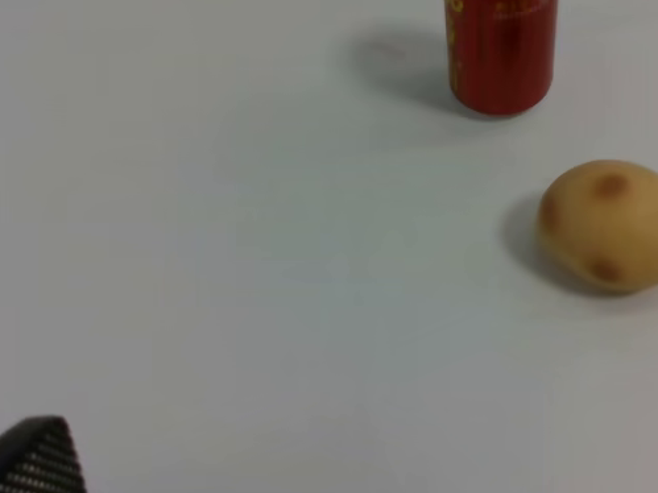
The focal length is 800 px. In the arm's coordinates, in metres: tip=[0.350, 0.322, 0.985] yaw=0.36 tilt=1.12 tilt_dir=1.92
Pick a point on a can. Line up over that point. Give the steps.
Can: pixel (501, 11)
Going straight down, the gripper lands: below the image
Error right in the image ≈ 0.050 m
Error up in the image ≈ 0.298 m
Image right, in the arm's axes = (cos(yaw), sin(yaw)) = (cos(0.36), sin(0.36)) = (0.936, 0.352)
Image up, in the arm's axes = (-sin(yaw), cos(yaw)) = (-0.352, 0.936)
Move = error right · image right + error up · image up = 0.050 · (0.936, 0.352) + 0.298 · (-0.352, 0.936) = (-0.058, 0.297) m
Goal = tip + move = (0.350, 0.322) + (-0.058, 0.297) = (0.292, 0.619) m
Length of the move = √((-0.058)² + 0.297²) = 0.303 m
Lined up before the move (within 0.02 m)? 0.303 ≥ 0.02, so no
